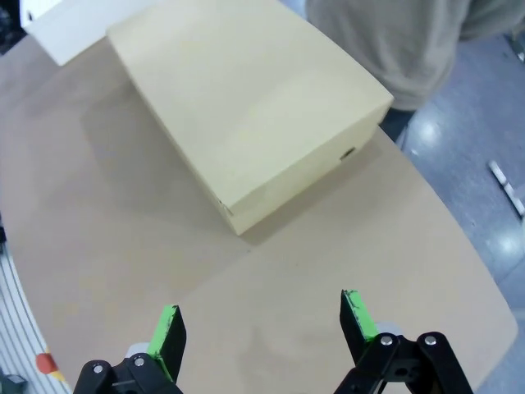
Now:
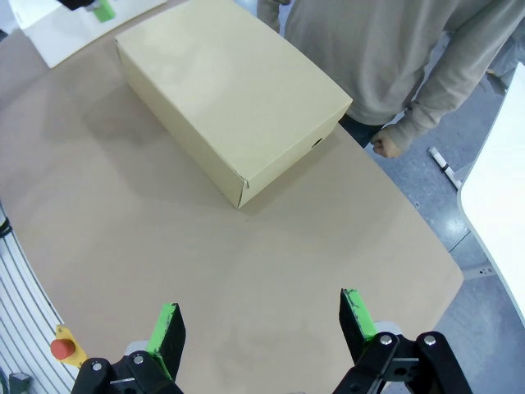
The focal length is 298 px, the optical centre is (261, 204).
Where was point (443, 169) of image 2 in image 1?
[502, 186]
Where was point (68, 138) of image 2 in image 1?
[65, 142]
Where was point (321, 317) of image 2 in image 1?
[331, 379]
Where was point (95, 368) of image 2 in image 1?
on the gripper
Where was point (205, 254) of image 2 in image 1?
[194, 288]
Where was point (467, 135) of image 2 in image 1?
out of view
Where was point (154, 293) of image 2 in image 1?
[133, 326]
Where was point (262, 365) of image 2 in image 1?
out of view
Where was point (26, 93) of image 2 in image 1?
[34, 94]
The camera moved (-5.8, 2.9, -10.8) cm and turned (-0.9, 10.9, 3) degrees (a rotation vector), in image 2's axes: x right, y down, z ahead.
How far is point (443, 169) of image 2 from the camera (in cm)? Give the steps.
Match in image 1: (502, 186)
Lens distortion: too large to triangulate
Depth ≈ 164.2 cm
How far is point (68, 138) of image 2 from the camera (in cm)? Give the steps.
Match in image 1: (65, 142)
Lens distortion: too large to triangulate
Depth ≈ 45.7 cm
